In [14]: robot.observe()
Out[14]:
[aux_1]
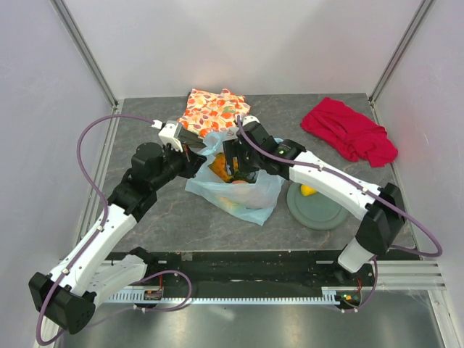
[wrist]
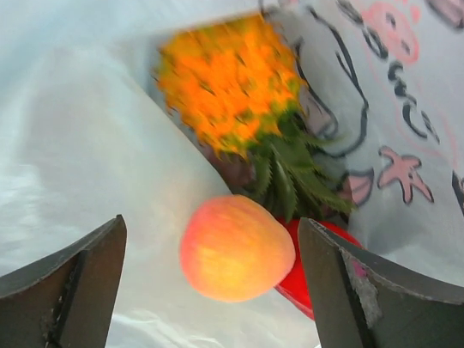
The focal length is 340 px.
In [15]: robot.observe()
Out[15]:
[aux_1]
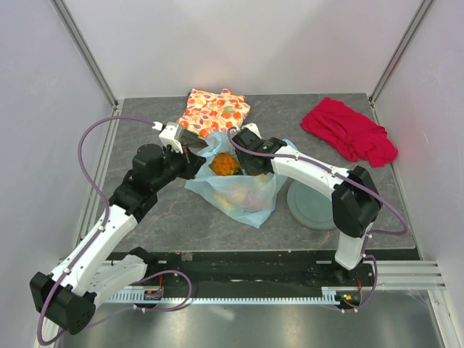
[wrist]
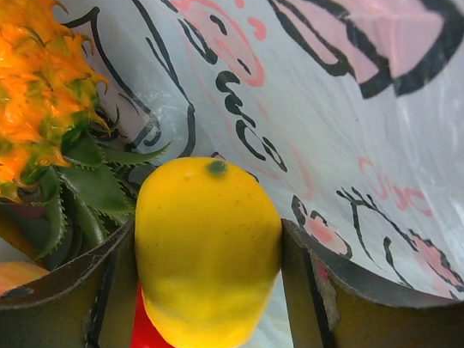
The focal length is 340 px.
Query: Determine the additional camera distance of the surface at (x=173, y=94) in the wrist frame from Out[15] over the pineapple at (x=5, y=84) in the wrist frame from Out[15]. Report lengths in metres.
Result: about 0.09 m
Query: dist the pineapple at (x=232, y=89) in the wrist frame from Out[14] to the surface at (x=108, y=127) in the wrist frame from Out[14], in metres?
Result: about 0.09 m
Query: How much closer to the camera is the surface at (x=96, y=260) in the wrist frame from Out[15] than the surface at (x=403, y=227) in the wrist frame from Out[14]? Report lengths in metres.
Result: 0.21 m
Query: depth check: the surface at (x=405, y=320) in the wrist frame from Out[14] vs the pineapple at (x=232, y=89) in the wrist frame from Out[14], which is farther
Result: the pineapple at (x=232, y=89) in the wrist frame from Out[14]
